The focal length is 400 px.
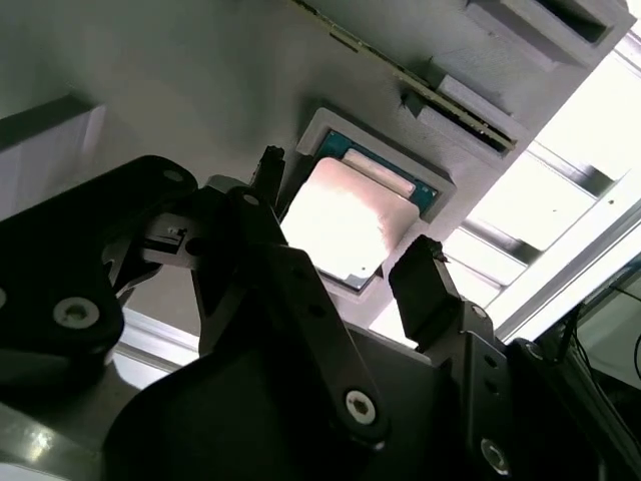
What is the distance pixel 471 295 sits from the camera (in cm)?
19.3

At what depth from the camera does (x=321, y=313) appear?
0.080 meters

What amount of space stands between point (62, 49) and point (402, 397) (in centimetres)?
15.3

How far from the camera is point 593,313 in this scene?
1.081 metres

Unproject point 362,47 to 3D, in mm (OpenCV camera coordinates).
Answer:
(12, -54, 112)

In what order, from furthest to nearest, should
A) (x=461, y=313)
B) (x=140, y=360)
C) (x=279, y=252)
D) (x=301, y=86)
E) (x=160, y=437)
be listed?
(x=140, y=360) > (x=301, y=86) > (x=461, y=313) > (x=279, y=252) > (x=160, y=437)

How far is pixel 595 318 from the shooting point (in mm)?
1088

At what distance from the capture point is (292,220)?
0.149 meters

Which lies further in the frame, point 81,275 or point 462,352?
point 462,352

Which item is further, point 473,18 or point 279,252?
point 473,18

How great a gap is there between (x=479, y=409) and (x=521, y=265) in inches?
4.95

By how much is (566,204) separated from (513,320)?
65mm

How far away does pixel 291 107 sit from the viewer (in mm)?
142

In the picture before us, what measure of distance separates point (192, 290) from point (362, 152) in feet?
0.344

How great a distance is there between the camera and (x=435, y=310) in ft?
0.400

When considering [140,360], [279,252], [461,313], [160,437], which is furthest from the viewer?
[140,360]

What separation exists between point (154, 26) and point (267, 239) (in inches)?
3.48

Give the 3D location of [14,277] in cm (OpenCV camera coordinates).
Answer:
(-4.8, 0.6, 6.2)

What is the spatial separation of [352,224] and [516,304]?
0.103 meters

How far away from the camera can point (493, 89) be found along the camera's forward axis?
0.136 metres

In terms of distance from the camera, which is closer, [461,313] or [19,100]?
[461,313]

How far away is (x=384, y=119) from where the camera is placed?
0.469 ft

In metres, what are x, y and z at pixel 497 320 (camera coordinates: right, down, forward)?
(0.090, 0.041, 0.200)
